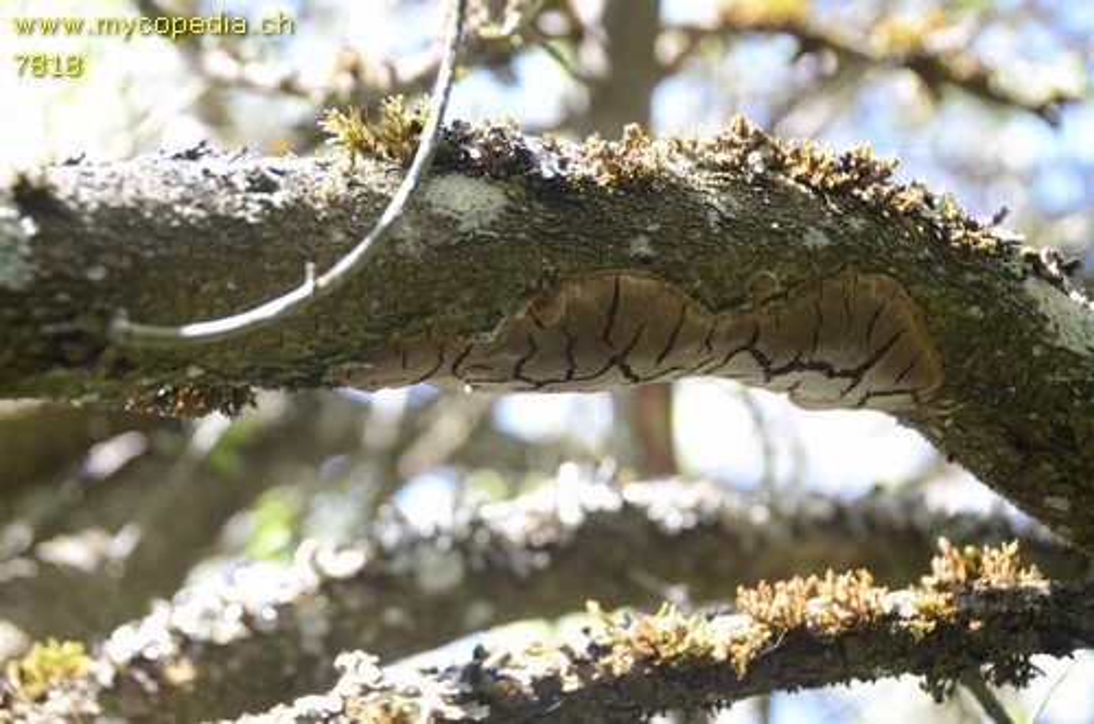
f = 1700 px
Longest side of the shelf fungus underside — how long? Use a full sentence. The longest measurement of the shelf fungus underside is around 182 millimeters.
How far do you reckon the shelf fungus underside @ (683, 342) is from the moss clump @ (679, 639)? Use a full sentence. distance from the shelf fungus underside @ (683, 342) to the moss clump @ (679, 639) is roughly 111 millimeters
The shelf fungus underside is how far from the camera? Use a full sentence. The shelf fungus underside is at a depth of 548 millimeters.
